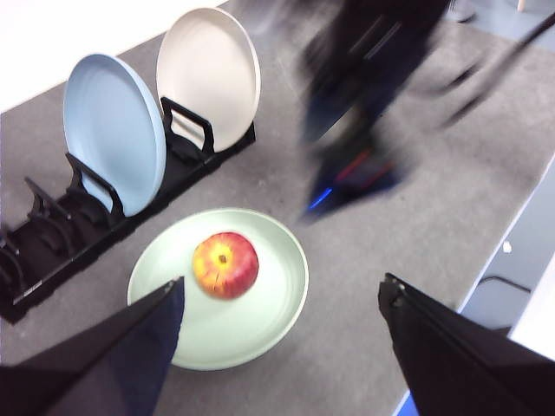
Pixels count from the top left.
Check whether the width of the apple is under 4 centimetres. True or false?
false
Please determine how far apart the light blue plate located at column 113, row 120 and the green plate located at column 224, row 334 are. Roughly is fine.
roughly 30 centimetres
